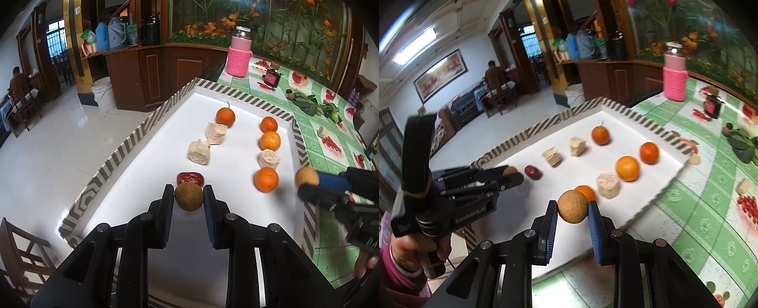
(1) Quick check: how far is the point at (93,172) from the white tray at (147,123) (millimetres)? Leave out the unit.
Solution: 1129
(2) Quick check: how far is the pale chunk at (270,159) from the point at (147,77) (millimetres)? Leave out the unit.
Solution: 1418
(3) Quick check: how far is the pink-sleeved jar at (239,57) from the brown longan at (188,196) (millimetres)? Leave out the unit.
Solution: 474
(4) Quick check: how far is the dark small jar at (271,77) from the point at (247,44) (millimetres)? Leave out the unit.
Solution: 145
